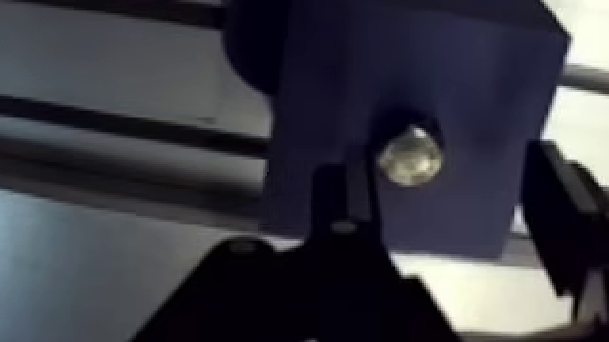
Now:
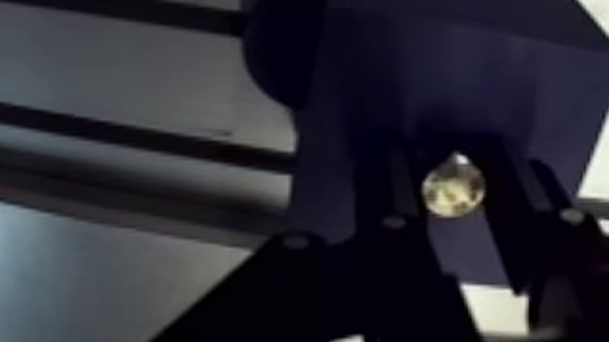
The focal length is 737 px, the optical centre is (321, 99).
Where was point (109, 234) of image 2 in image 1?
[101, 217]
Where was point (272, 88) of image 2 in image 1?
[250, 77]
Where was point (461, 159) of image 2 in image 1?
[418, 132]
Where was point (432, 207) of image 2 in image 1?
[391, 177]
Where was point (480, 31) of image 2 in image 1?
[434, 15]
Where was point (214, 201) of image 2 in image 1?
[200, 186]
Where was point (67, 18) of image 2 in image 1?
[61, 13]
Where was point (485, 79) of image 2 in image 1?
[441, 59]
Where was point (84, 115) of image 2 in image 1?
[78, 105]
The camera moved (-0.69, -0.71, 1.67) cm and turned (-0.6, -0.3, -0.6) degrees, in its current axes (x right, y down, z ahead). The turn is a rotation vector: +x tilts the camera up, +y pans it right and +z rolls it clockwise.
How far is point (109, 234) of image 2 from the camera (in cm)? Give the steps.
Match in image 1: (101, 217)
Lens distortion: too large to triangulate
Depth ≈ 26.6 cm
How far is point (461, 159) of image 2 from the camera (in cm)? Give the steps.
Match in image 1: (418, 132)
Lens distortion: small
With the camera's turn undone = (418, 132) rotated by (0.6, 0.3, 0.6) degrees = (422, 125)
Shift in x = 422 − 461 = -39 px
Pixels from centre = 422 − 321 = 101 px
Depth = (focal length × move right − pixels from centre × move ahead) / shift = (737 × (-0.69) − 101 × 1.67) / (-39) = (-508.53 − 168.67) / (-39) = -677.2 / (-39) = 17.4 cm
